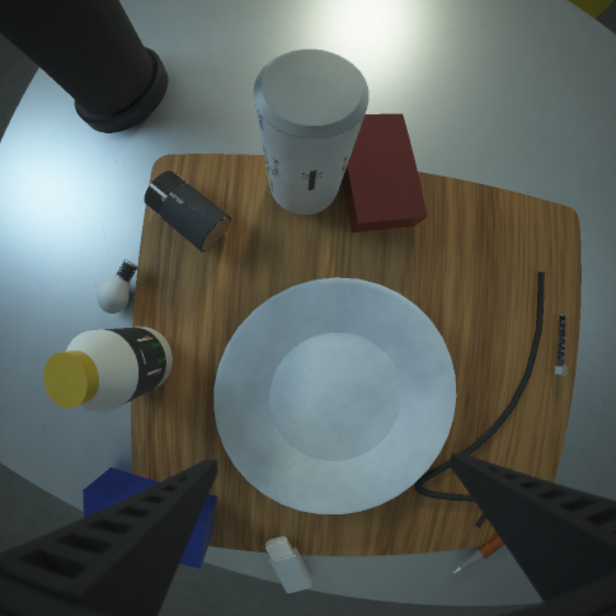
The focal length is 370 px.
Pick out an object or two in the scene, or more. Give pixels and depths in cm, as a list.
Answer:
- can [309, 125]: 14.4 cm
- block [382, 177]: 25.1 cm
- bottle [108, 368]: 18.1 cm
- battery [187, 210]: 24.2 cm
- plug [287, 564]: 25.5 cm
- plate [334, 395]: 27.1 cm

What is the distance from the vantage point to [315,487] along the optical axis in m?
0.260

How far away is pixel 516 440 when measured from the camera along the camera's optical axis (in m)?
0.280

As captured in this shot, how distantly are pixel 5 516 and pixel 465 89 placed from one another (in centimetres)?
182.3

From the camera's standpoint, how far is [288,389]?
0.886 feet

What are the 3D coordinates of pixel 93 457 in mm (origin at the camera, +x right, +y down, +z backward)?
(-189, 131, -268)

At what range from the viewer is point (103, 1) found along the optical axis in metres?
0.148

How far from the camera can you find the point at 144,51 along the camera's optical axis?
0.234 m

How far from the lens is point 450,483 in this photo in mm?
277

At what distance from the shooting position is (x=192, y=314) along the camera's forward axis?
0.273 m

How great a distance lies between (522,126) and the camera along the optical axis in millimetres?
290

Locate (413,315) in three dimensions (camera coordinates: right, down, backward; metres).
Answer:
(0.076, 0.005, -0.258)

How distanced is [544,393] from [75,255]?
1.418 feet

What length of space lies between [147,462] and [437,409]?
238mm

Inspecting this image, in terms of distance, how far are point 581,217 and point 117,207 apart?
0.431 meters
